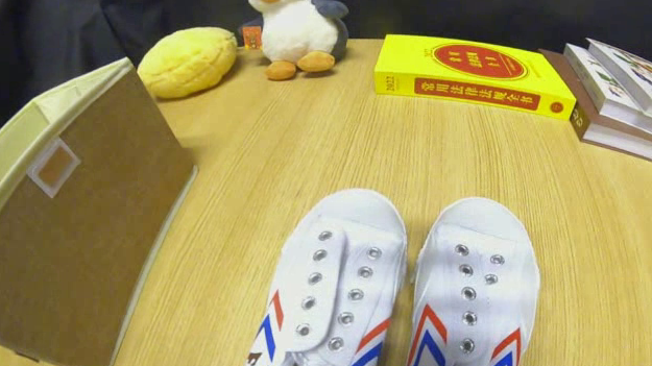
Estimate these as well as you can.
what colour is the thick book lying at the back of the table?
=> bright yellow with red
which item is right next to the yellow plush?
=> the plush with orange feet
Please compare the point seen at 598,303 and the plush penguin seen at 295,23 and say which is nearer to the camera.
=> point seen at 598,303
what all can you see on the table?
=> A pair of sneakers, some books, two plush toys and a brown box-like item.
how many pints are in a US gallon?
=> There are 8 US pints in one US gallon.
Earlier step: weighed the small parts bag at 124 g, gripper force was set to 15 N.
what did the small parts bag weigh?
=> 124 g
